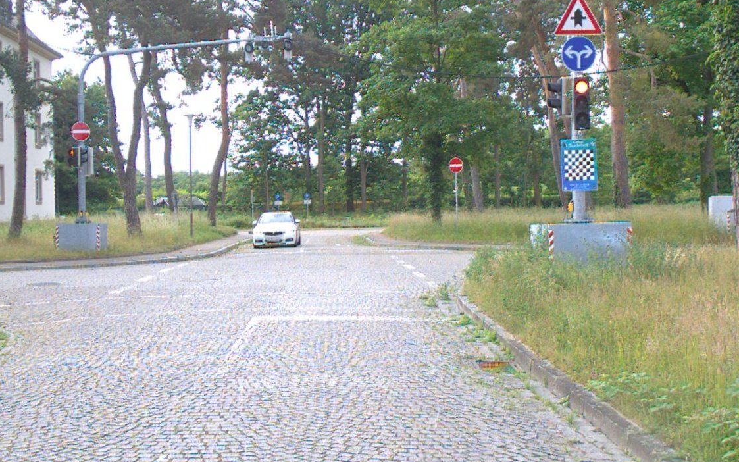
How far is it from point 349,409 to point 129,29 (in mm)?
30722

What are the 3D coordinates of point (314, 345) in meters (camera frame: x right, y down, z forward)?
(-0.61, 1.21, 11.78)

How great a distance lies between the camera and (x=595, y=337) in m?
9.92

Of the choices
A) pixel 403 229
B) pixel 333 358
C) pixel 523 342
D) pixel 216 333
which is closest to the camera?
pixel 333 358

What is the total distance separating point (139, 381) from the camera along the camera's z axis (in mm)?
9437

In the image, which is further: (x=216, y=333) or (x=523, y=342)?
(x=216, y=333)

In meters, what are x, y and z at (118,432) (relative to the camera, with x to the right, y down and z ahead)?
(-1.75, 1.33, 7.40)

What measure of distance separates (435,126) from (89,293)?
26.5 metres

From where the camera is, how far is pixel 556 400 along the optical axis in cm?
899

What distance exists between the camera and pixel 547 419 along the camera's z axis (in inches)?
324

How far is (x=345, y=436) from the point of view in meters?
7.20

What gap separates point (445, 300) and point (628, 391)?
9.46 m

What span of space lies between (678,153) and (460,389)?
134ft

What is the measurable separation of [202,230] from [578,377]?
45266 mm

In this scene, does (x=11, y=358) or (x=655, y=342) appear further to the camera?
(x=11, y=358)

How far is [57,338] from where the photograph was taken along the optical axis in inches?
540

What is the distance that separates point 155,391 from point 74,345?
14.2 feet

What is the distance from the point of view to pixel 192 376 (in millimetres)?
9726

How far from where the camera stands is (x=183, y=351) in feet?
37.9

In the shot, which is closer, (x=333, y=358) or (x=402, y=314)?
(x=333, y=358)

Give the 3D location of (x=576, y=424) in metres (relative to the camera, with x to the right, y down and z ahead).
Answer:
(1.56, 1.39, 8.07)

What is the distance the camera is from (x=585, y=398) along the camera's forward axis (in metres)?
8.66

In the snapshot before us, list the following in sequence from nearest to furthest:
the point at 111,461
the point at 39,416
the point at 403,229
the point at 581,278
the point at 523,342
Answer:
the point at 111,461 < the point at 39,416 < the point at 523,342 < the point at 581,278 < the point at 403,229
